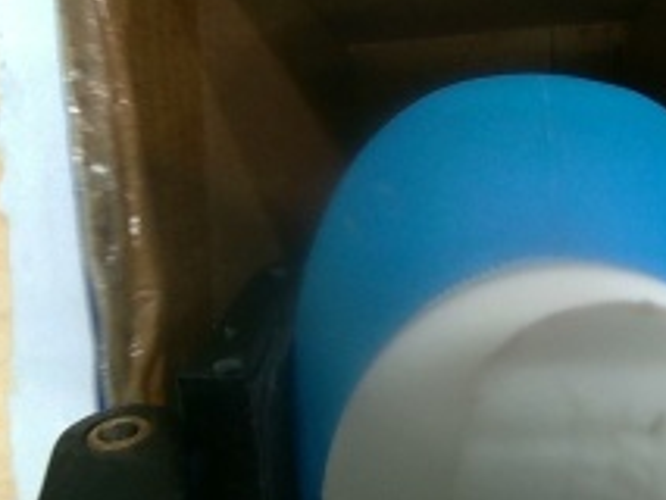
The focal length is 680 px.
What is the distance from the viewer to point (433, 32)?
215mm

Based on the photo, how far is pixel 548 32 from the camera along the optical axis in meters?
0.212

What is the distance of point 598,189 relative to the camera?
0.221ft

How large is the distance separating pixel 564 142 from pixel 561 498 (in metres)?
0.037

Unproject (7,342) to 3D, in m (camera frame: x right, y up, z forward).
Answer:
(-0.127, -0.037, 0.292)

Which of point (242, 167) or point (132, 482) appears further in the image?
point (242, 167)

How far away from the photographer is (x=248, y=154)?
10.6cm

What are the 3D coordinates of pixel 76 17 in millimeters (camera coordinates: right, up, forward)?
(-27, 25, 79)

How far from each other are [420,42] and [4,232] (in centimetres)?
18.0

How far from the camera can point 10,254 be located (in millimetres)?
275

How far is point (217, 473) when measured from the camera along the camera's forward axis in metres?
0.072

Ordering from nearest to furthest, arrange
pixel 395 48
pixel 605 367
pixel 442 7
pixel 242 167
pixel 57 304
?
1. pixel 605 367
2. pixel 242 167
3. pixel 442 7
4. pixel 395 48
5. pixel 57 304

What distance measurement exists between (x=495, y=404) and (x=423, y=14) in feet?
0.522

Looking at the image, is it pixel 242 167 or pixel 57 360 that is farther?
pixel 57 360

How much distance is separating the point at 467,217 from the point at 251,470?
3.4cm

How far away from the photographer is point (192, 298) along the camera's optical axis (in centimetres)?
8.2

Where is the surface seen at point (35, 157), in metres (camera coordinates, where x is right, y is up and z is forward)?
(-0.107, 0.034, 0.269)

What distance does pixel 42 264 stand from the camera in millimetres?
272

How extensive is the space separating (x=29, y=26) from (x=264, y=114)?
0.607 feet

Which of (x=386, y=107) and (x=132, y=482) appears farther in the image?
(x=386, y=107)

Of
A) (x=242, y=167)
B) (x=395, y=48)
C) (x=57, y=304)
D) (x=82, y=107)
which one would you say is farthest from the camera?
(x=57, y=304)

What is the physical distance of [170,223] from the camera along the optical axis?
0.091 m
